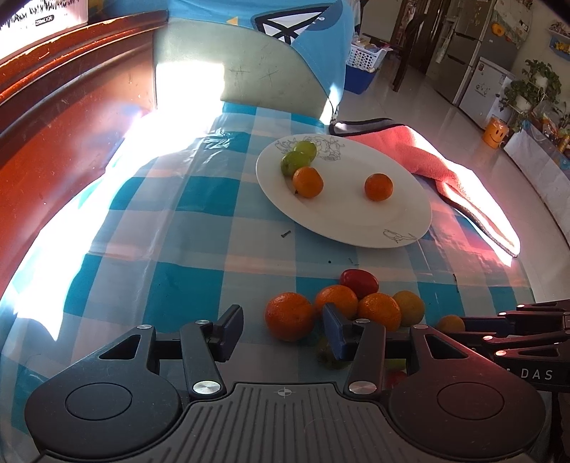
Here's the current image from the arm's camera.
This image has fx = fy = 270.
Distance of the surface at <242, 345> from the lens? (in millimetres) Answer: 170
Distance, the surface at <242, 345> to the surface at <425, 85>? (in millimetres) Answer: 3666
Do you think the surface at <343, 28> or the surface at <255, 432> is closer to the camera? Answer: surface at <255, 432>
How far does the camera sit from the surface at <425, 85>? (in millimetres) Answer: 2572
